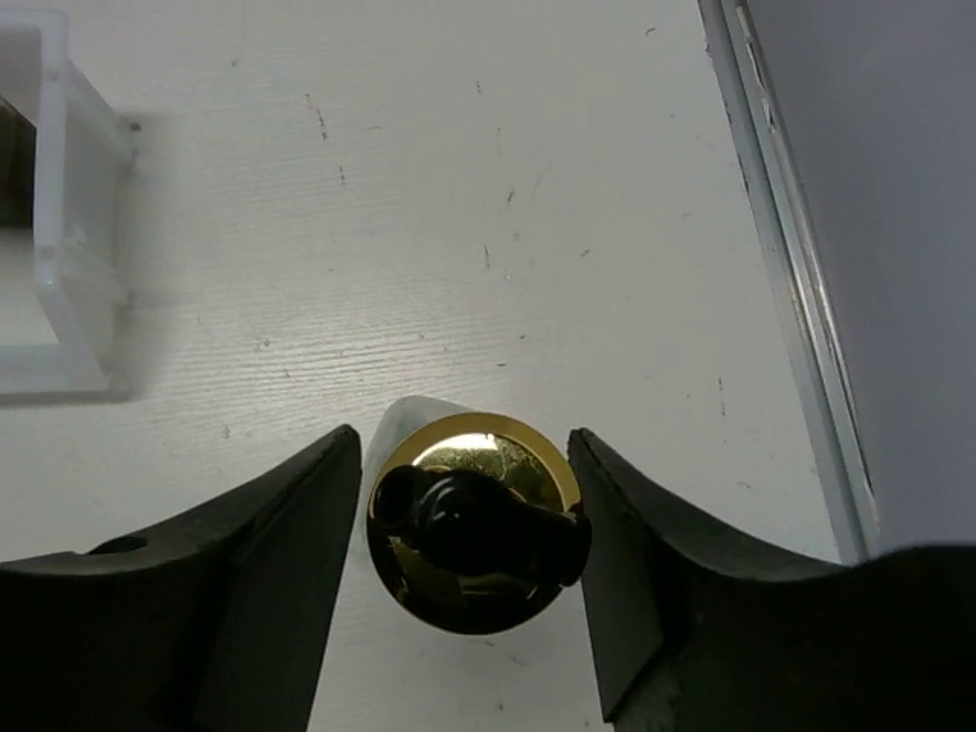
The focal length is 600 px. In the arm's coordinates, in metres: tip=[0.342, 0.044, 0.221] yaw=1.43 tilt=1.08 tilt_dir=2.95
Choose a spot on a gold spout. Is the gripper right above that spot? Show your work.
Gold spout: pixel (481, 459)
Spot straight below the gripper: (463, 441)
Offset right in the picture ~ 0.002 m
Offset up in the picture ~ -0.007 m
Picture right, in the arm's axes = (cos(yaw), sin(yaw)) = (cos(1.43), sin(1.43)) = (0.140, 0.990)
Picture up, in the arm's axes = (-sin(yaw), cos(yaw)) = (-0.990, 0.140)
Move = offset right * picture right + offset up * picture up = 0.002 * (0.140, 0.990) + (-0.007) * (-0.990, 0.140) = (0.007, 0.001) m
New position = tip + move = (0.342, 0.044) + (0.007, 0.001) = (0.349, 0.045) m
Distance to move = sqrt(0.007**2 + 0.001**2) = 0.007 m
Lined up (within 0.02 m)? 0.007 < 0.02, so yes
